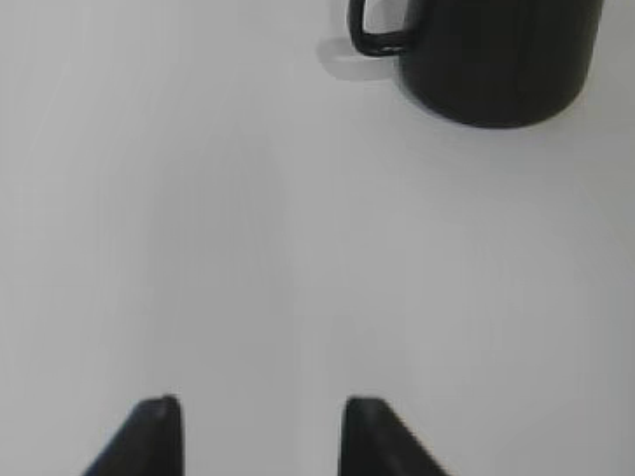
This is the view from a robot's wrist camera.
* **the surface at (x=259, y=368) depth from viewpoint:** 32.6 centimeters
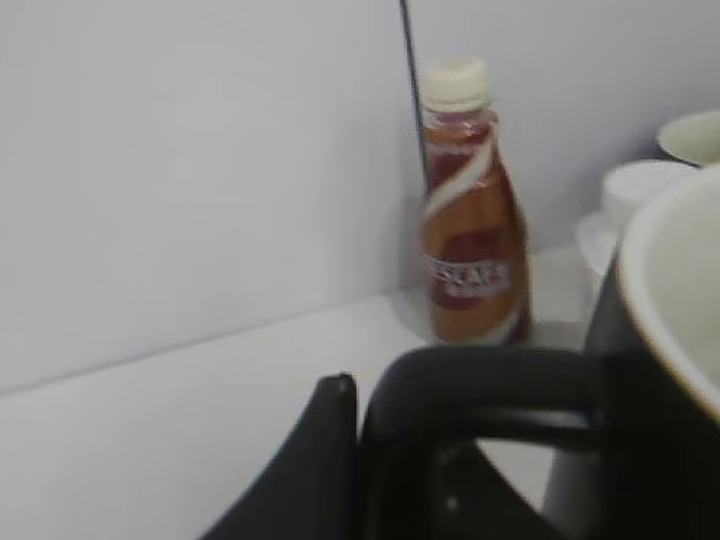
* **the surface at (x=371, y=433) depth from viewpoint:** 9.4 centimeters
